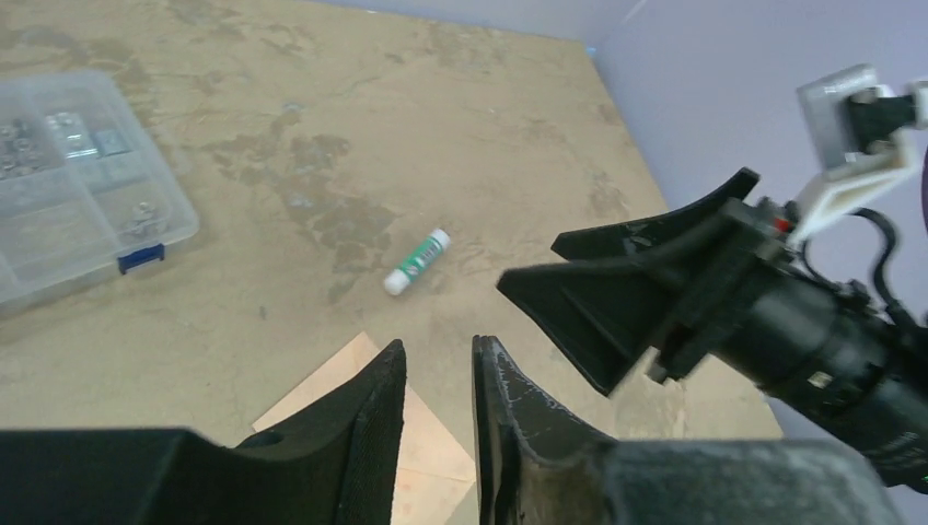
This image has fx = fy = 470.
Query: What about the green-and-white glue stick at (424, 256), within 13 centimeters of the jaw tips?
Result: No
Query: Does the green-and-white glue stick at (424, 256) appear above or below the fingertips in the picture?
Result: Above
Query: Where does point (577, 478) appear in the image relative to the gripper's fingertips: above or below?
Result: Below
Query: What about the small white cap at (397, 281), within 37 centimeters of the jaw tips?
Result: Yes
